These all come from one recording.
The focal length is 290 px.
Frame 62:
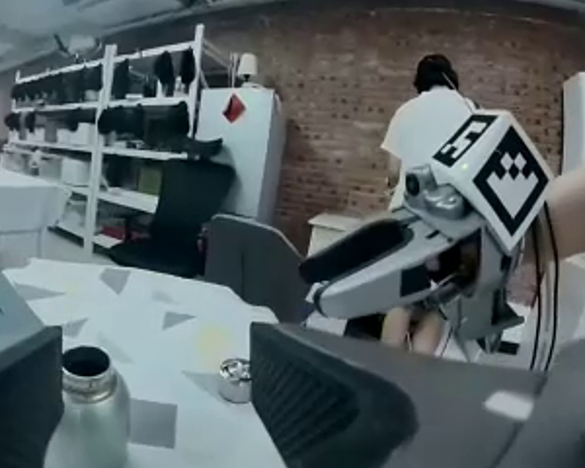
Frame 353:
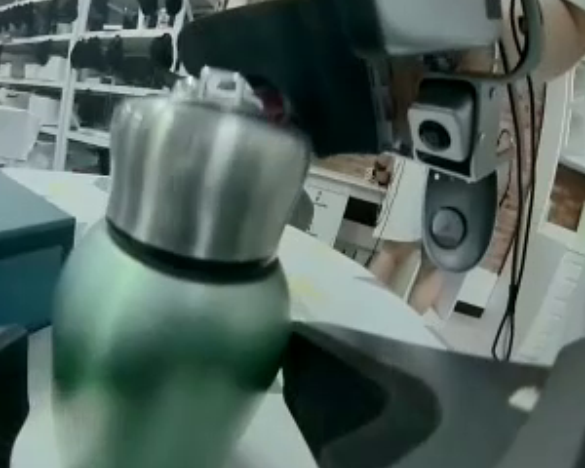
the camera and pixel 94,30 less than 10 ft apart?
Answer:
yes
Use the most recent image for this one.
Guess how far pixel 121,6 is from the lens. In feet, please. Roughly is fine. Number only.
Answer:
6
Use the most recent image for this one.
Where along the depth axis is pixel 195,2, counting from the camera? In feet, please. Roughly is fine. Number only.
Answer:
6
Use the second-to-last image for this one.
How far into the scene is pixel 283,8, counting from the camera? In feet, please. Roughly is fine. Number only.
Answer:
8
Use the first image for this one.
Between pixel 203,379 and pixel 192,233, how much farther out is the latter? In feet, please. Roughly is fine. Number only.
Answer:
5
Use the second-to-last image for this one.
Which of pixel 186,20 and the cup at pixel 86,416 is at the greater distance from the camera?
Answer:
pixel 186,20
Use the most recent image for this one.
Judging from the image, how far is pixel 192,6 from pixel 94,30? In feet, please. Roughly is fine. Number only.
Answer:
3
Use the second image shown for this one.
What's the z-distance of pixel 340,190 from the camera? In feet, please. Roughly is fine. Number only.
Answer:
6
